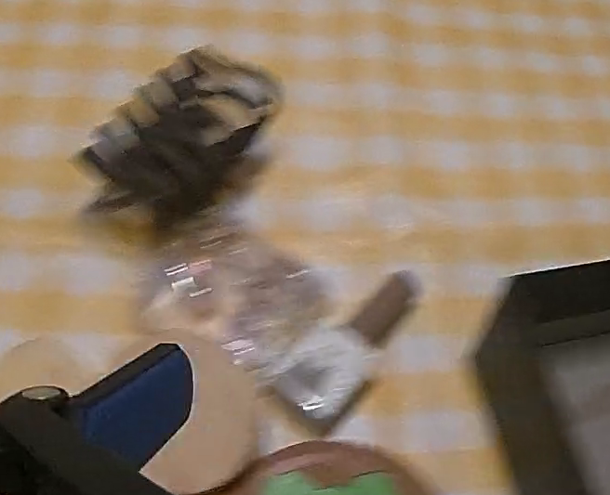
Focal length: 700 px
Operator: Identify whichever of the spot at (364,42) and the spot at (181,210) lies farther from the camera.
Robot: The spot at (364,42).
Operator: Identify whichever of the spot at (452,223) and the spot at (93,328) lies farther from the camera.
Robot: The spot at (452,223).
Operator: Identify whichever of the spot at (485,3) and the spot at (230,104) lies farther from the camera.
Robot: The spot at (485,3).
